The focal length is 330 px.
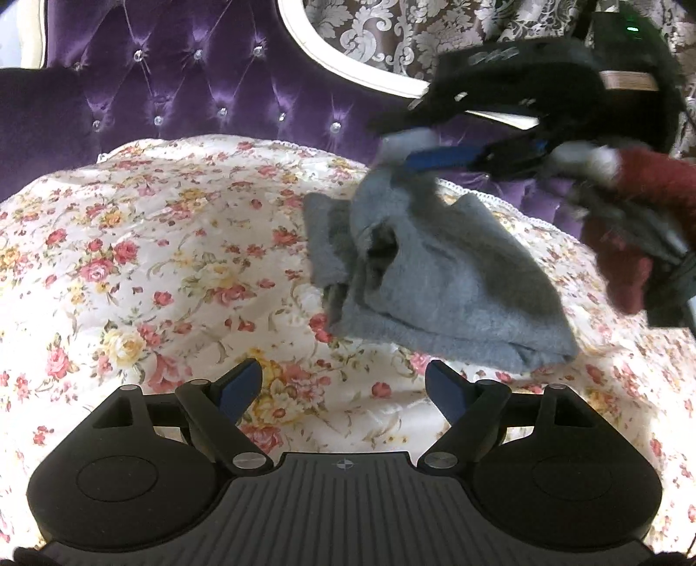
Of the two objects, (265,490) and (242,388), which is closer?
(265,490)

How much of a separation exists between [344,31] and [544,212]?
19.23 inches

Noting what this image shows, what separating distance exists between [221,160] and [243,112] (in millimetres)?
139

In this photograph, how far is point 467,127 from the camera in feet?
1.515

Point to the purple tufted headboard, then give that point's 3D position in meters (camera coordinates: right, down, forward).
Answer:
(174, 87), at (-0.253, -0.304, 0.366)

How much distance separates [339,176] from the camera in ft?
1.250

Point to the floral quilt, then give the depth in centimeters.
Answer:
(165, 261), 20.0 centimeters

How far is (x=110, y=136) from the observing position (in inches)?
13.58

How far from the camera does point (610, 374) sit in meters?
0.214

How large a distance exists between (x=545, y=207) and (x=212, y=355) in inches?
24.09

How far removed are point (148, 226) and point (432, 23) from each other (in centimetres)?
54.9

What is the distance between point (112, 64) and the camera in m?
0.284

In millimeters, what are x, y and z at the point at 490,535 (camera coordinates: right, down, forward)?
(24, 41, 38)

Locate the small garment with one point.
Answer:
(440, 279)

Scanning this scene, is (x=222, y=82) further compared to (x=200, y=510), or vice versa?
(x=222, y=82)

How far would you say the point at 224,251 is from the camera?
223 millimetres

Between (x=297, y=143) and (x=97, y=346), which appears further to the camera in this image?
(x=297, y=143)

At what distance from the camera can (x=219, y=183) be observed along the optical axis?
30.8 centimetres

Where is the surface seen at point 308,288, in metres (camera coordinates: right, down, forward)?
(-0.024, -0.002, 0.218)

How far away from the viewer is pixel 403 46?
0.448m
